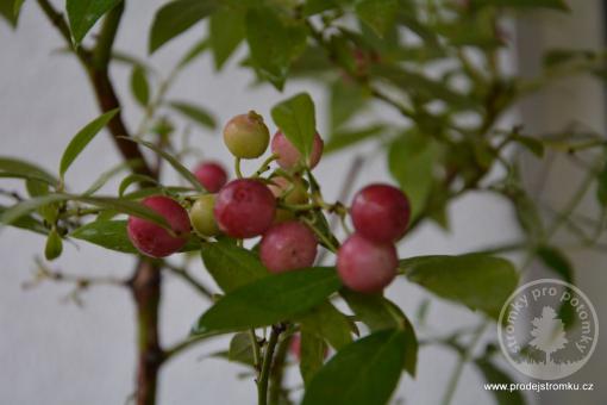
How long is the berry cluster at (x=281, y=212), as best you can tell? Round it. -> 5cm.
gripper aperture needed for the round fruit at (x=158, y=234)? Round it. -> 1cm.
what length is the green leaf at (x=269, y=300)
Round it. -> 3cm.
